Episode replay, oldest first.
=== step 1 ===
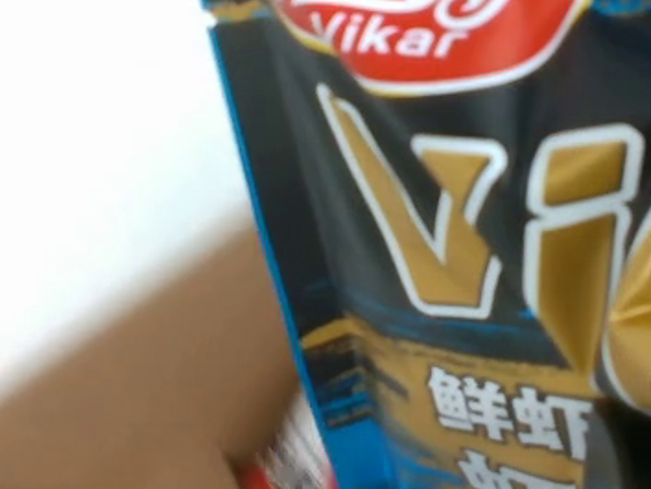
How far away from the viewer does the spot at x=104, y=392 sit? 0.527 metres.
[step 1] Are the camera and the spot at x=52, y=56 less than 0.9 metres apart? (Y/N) Y.
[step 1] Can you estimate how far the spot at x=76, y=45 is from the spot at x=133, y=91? 0.033 metres.
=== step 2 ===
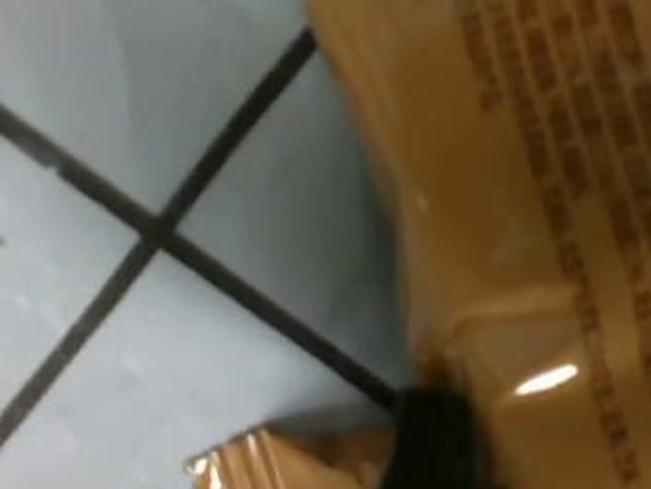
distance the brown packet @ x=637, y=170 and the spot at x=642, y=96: 0.008 metres.
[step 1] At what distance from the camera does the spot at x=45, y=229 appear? 0.502 metres.
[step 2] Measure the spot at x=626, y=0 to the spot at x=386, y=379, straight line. 0.067 metres.
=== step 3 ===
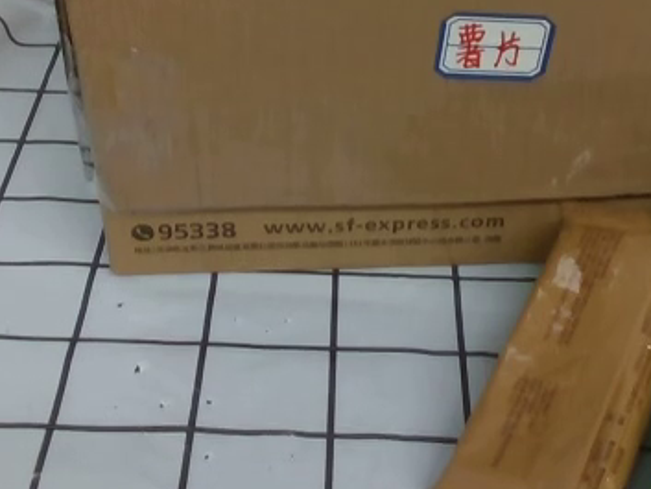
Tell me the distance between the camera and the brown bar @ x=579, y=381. 0.374 metres.
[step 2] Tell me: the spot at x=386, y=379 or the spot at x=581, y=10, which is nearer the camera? The spot at x=581, y=10.
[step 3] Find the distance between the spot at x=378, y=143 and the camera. 0.414 metres.
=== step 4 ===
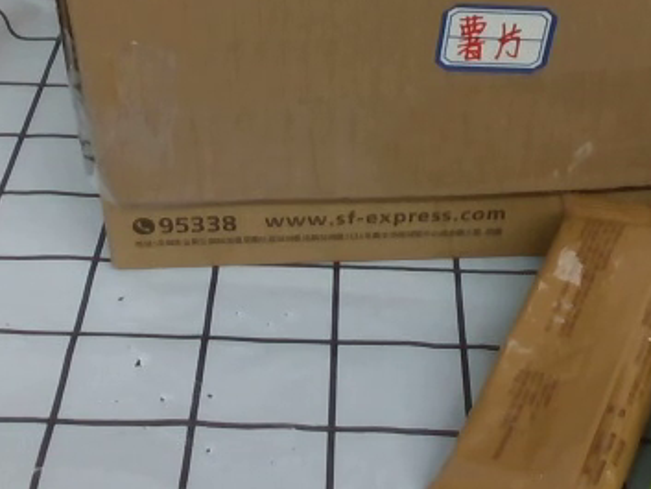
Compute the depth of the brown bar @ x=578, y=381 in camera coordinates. 0.372 metres.
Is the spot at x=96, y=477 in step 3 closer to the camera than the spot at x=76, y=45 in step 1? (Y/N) Y.
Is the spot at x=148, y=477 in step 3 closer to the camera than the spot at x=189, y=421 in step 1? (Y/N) Y.
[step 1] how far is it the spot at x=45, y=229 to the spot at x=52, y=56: 0.087 metres.
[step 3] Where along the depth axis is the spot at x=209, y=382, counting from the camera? 0.421 metres.
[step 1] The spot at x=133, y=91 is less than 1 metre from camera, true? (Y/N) Y.
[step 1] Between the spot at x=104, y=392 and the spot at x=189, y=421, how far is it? 0.053 metres.
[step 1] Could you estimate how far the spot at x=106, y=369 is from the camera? 0.519 metres.
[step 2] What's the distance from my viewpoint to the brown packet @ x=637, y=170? 0.114 metres.
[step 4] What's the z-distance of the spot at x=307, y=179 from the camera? 0.427 metres.
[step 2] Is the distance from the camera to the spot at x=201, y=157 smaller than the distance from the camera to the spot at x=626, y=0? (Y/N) N.
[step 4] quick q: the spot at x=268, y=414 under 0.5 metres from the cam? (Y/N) Y.
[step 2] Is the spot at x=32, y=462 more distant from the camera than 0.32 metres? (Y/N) N.
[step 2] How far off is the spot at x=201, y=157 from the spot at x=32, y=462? 0.044 metres.
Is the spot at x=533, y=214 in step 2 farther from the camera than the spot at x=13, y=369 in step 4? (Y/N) N.
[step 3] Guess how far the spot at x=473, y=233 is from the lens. 0.452 metres.
